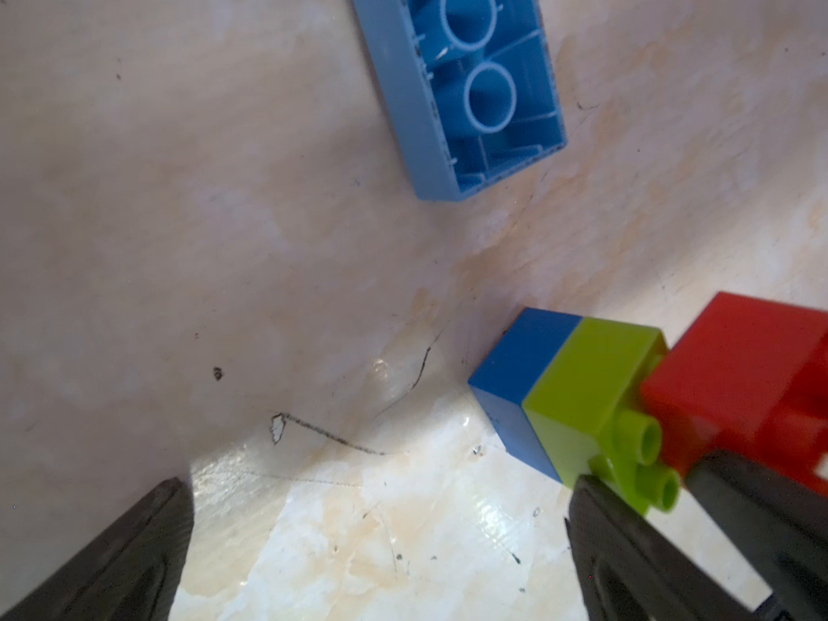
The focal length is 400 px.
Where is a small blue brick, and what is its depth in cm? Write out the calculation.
Pixel: (506, 377)
Edge pixels: (511, 455), (531, 308)
Size in pixels = √((531 - 511)² + (455 - 308)²) = 148 px
True size ≈ 4.3 cm
Depth = focal length · true size / size in pixels = 400 · 4.3 / 148 = 11.6 cm
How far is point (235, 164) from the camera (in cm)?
9.0
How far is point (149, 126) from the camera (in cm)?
8.3
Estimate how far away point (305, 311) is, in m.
0.102
